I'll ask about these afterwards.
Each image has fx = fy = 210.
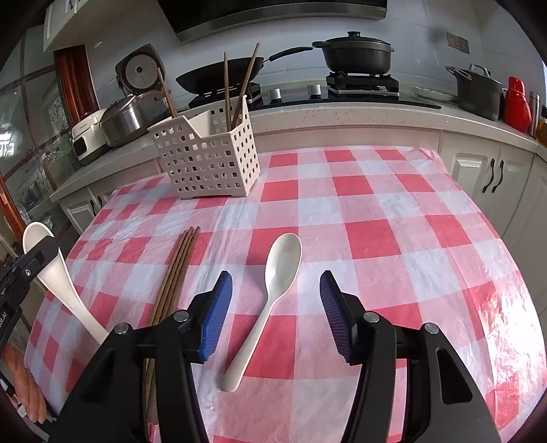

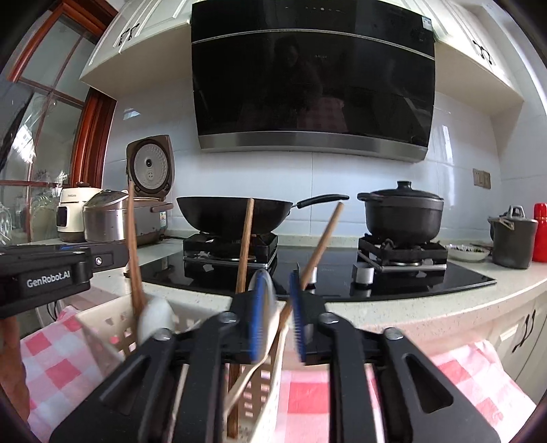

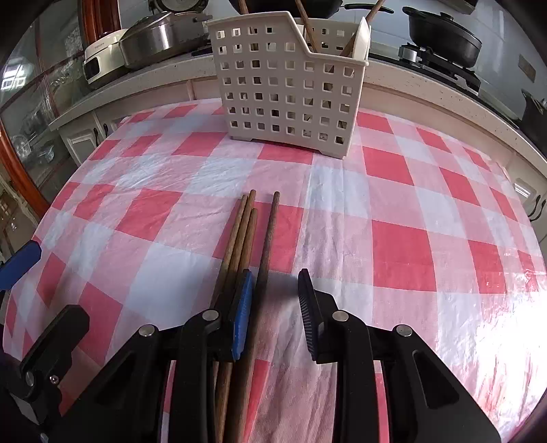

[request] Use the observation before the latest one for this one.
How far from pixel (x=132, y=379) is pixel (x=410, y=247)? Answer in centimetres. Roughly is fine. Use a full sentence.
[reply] Measured in 3D, the distance from pixel (x=410, y=247) to pixel (x=132, y=379) is 55 cm.
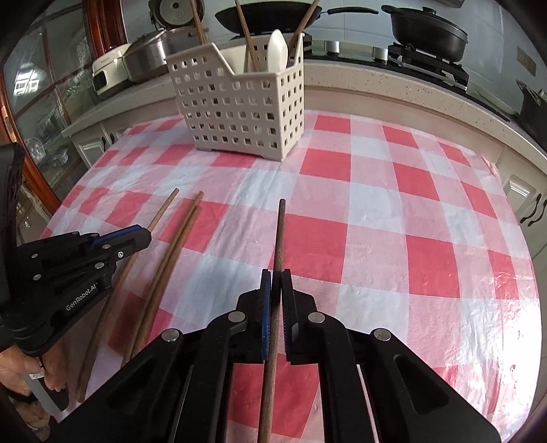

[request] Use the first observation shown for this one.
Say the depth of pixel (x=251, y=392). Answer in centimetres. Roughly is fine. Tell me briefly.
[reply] In camera coordinates, pixel (x=251, y=392) has a depth of 12 cm.
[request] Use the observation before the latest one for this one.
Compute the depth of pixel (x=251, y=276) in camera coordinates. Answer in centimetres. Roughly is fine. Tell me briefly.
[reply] Looking through the camera, pixel (x=251, y=276) is about 13 cm away.
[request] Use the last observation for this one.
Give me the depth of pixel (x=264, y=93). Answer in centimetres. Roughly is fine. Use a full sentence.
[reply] From the look of it, pixel (x=264, y=93) is 18 cm from the camera.
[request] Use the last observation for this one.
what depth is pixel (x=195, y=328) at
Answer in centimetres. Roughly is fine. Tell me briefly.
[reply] In camera coordinates, pixel (x=195, y=328) has a depth of 13 cm.
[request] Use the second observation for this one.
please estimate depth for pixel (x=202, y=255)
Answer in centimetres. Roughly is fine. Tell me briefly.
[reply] The distance between the lens and pixel (x=202, y=255) is 48 cm.
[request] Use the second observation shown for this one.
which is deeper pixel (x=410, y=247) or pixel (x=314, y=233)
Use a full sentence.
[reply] Given pixel (x=410, y=247) and pixel (x=314, y=233), the farther one from the lens is pixel (x=314, y=233).
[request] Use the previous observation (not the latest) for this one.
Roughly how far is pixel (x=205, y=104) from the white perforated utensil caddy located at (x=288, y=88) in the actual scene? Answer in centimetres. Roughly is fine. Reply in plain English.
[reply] Straight-line distance, pixel (x=205, y=104) to the white perforated utensil caddy located at (x=288, y=88): 24 cm.
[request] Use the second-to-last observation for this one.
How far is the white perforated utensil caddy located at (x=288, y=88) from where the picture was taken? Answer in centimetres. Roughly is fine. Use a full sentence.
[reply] Along the camera's viewing axis, the white perforated utensil caddy located at (x=288, y=88) is 17 cm out.
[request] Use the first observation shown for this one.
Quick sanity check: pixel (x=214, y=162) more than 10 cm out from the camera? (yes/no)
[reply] yes
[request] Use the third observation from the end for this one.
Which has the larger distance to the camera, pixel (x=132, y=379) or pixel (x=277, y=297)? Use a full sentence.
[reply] Between pixel (x=277, y=297) and pixel (x=132, y=379), the one that lies farther from the camera is pixel (x=277, y=297).
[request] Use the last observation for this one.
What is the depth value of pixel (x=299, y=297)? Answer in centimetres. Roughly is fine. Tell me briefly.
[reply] The camera is separated from pixel (x=299, y=297) by 10 cm.
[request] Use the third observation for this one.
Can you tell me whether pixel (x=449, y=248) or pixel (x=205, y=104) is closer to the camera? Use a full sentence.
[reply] The nearer to the camera, of pixel (x=449, y=248) and pixel (x=205, y=104), is pixel (x=449, y=248).
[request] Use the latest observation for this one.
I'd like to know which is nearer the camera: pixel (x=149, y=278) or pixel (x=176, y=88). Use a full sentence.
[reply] Checking pixel (x=149, y=278) against pixel (x=176, y=88), the one with less depth is pixel (x=149, y=278).
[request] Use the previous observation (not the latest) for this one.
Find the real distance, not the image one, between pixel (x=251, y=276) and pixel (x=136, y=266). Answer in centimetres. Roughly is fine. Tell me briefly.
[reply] As the crow flies, pixel (x=251, y=276) to pixel (x=136, y=266) is 10 cm.
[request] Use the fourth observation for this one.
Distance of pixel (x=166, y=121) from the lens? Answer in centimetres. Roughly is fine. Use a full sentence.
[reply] Seen from the camera, pixel (x=166, y=121) lies at a depth of 40 cm.
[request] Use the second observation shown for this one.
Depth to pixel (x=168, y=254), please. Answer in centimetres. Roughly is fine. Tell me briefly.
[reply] The distance between the lens and pixel (x=168, y=254) is 55 cm.
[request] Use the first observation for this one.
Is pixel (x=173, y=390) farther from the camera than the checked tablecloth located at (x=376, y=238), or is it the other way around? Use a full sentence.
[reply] Looking at pixel (x=173, y=390) and the checked tablecloth located at (x=376, y=238), the one further back is the checked tablecloth located at (x=376, y=238).
